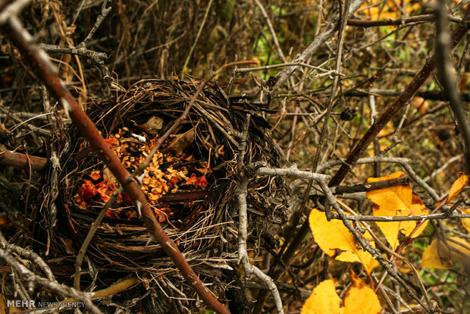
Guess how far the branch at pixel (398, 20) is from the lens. approximately 350mm
